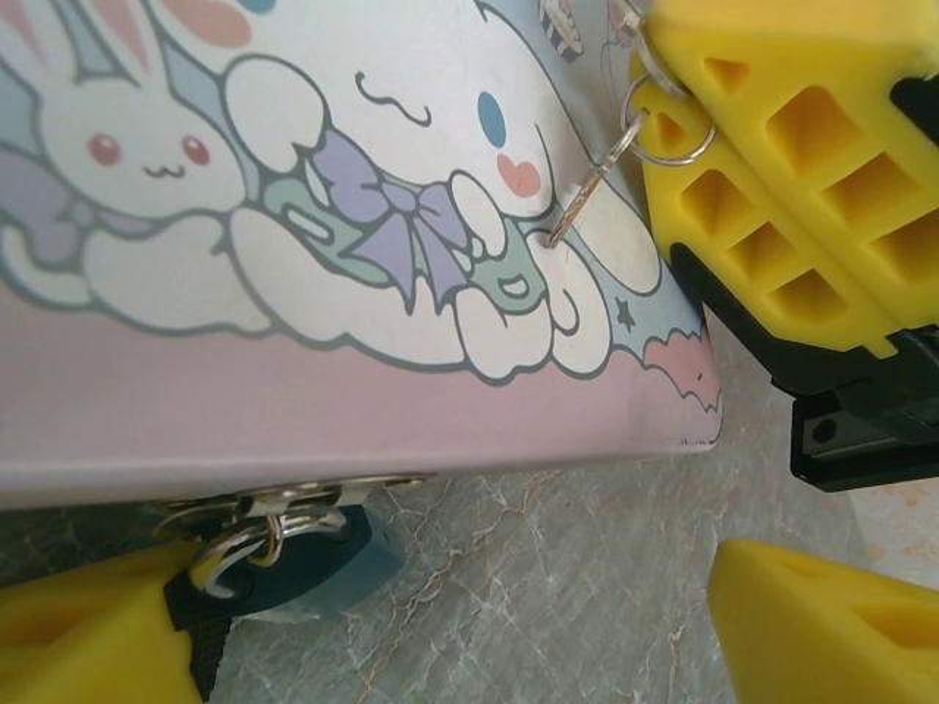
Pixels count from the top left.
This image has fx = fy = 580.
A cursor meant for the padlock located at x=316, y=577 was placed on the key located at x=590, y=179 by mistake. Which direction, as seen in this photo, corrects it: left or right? left
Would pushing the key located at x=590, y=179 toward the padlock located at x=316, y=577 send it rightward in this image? no
